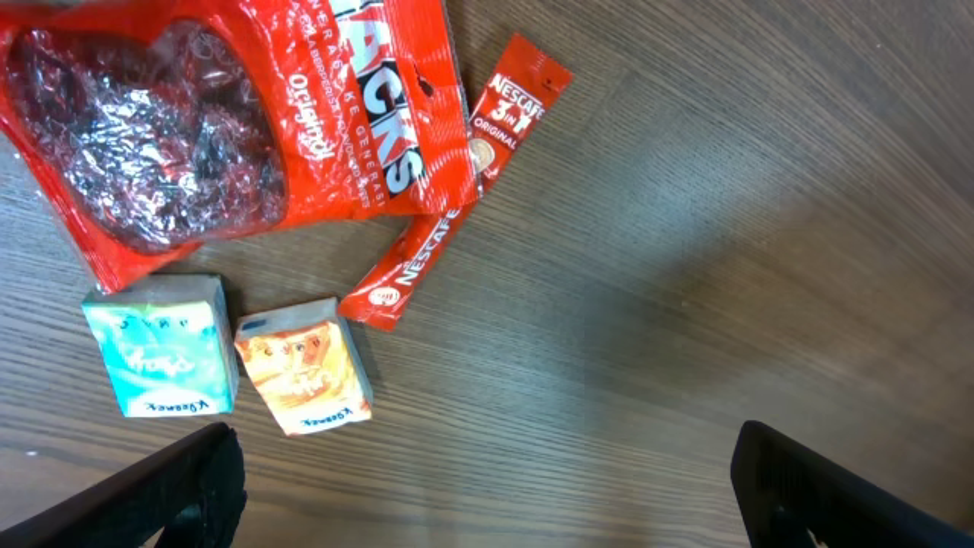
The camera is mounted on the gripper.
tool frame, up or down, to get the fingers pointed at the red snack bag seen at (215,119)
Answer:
up
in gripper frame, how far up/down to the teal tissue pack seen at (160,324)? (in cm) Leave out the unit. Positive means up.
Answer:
-4.4
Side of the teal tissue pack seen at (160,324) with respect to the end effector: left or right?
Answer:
left
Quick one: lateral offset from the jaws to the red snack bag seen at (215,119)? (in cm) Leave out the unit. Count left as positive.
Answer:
+9.1
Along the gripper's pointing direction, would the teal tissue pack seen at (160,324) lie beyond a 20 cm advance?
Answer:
no
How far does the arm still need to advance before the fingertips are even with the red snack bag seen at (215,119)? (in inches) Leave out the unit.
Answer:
3.9
